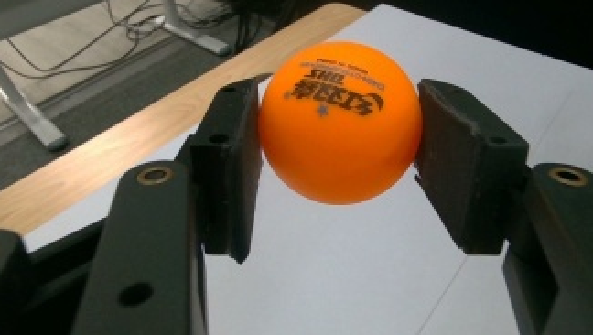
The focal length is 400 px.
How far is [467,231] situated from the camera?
0.084 meters

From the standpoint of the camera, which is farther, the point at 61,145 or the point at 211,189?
the point at 61,145

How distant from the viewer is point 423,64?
1.630 feet

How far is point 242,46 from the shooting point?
1.821 meters

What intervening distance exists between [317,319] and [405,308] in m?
0.064

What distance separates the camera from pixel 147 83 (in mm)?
1668

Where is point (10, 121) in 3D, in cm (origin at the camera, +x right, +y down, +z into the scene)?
(-109.0, -17.6, 153.0)

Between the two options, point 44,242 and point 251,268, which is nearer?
point 251,268

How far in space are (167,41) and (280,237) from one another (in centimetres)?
183.2

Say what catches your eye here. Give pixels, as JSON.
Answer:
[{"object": "ping-pong ball", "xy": [339, 121]}]

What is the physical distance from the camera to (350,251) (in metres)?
0.320

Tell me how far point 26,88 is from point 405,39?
173.7 centimetres

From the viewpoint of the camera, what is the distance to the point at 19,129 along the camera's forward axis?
4.917ft

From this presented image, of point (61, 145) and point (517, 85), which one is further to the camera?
point (61, 145)

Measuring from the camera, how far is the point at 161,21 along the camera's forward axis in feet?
6.544

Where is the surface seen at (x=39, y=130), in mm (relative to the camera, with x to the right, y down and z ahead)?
(-909, -131, 1421)

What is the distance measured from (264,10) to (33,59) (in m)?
1.105

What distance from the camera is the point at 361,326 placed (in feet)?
0.917
